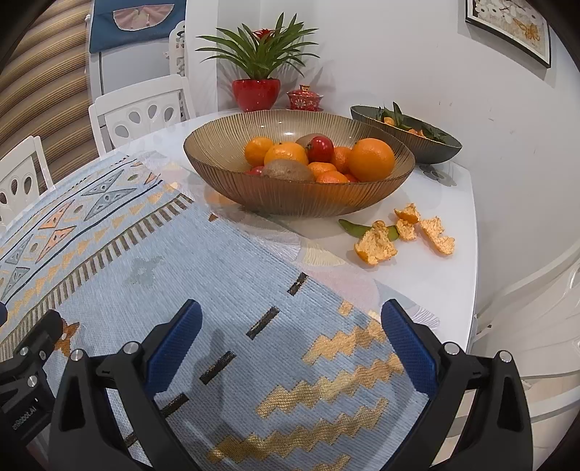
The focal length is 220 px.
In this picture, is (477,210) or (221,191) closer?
(221,191)

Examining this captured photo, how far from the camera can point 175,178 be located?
0.872 feet

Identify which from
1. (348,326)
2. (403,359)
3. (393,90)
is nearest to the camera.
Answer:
(403,359)

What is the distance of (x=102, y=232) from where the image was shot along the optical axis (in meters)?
0.183

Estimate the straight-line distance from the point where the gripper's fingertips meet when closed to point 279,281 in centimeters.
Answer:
2.9

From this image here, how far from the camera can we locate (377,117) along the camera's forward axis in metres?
0.438

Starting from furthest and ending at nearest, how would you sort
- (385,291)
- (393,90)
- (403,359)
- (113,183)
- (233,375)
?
(393,90)
(113,183)
(385,291)
(233,375)
(403,359)

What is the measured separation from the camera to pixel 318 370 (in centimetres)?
11.0

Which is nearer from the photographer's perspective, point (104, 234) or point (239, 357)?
point (239, 357)

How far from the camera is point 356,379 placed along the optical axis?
105 mm

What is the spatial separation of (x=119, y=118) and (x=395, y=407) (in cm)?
83.8

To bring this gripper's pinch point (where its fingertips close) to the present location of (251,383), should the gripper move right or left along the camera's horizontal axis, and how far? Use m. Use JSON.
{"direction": "left", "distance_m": 0.022}

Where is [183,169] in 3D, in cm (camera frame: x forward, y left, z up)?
(29.1, 15.6, 10.2)

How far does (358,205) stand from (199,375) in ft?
0.559

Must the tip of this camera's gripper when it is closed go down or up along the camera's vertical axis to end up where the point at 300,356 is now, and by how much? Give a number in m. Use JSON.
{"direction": "down", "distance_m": 0.031}

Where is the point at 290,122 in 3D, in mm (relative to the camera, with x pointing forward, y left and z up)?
(339, 0, 195)

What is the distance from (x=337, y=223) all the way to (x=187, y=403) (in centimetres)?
20.7

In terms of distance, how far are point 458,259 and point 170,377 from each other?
10.81 inches

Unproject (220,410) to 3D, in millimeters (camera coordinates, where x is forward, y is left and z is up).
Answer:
(90, 37, -92)

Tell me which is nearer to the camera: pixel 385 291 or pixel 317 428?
pixel 317 428

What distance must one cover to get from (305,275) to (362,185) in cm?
7.6

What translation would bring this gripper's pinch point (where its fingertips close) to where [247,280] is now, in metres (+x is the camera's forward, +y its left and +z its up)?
(0.027, 0.032, 0.008)

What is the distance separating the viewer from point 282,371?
4.32 inches

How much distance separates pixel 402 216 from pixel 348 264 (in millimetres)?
111

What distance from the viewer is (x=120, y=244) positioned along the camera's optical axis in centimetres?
17.3

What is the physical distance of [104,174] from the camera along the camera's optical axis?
0.273m

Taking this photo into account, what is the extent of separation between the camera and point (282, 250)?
0.180 m
